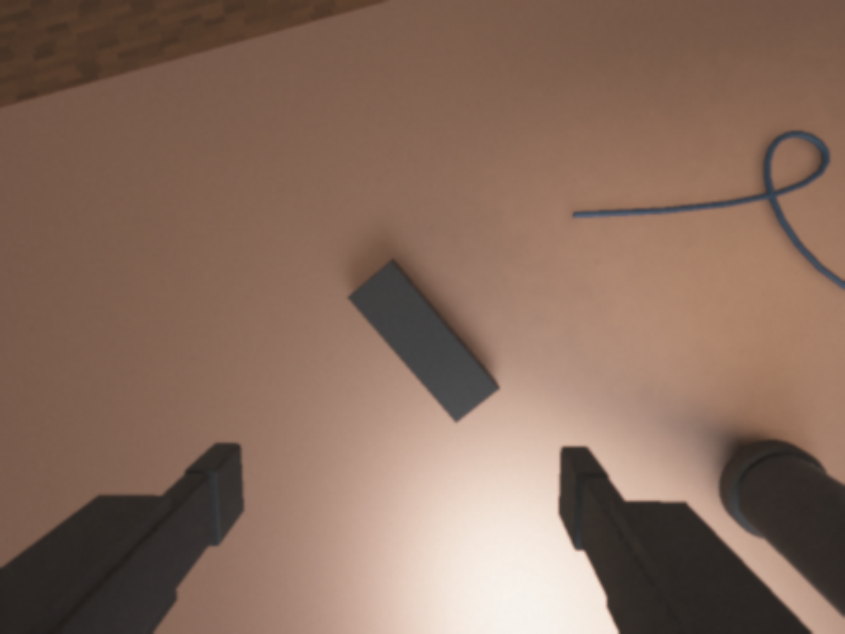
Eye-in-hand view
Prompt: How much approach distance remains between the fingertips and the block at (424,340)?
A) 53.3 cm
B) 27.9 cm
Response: B)

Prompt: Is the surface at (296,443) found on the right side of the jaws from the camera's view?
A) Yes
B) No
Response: B)

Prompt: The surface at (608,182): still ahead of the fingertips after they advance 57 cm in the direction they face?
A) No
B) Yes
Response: A)

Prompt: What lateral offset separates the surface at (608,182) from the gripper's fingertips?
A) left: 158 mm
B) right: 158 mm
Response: B)

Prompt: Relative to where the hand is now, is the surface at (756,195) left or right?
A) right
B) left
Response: A)

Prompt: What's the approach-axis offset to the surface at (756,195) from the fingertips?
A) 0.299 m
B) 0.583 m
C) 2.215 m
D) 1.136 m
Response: A)

